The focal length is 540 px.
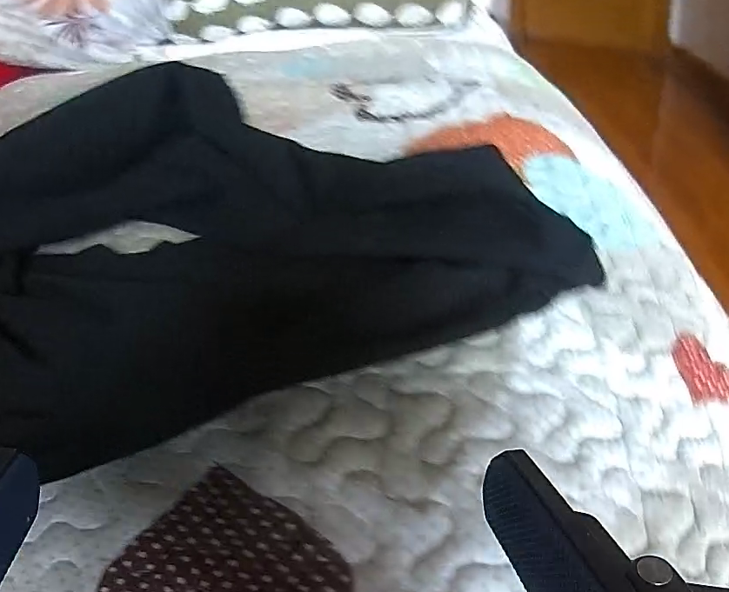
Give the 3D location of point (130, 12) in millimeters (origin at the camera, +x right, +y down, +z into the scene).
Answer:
(-324, -426, 659)

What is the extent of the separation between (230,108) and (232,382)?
0.481 ft

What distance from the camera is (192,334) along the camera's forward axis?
0.216 m

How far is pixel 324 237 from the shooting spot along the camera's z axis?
0.247m

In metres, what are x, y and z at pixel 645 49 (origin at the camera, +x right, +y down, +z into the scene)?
(1.705, -1.389, 2.581)

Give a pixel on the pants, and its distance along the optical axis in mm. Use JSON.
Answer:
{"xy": [117, 285], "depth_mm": 239}

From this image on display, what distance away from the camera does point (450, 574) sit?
0.146 meters

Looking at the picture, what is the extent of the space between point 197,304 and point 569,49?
2.785 meters

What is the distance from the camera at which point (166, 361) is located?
0.670ft

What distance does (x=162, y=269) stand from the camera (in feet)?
0.819

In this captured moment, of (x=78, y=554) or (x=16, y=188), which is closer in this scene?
(x=78, y=554)

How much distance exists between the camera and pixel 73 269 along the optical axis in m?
0.253

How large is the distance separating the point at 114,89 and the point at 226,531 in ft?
0.731

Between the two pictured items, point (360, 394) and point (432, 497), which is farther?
point (360, 394)

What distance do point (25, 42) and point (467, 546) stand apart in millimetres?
773

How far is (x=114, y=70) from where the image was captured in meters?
0.583

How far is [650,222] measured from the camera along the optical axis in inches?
11.77
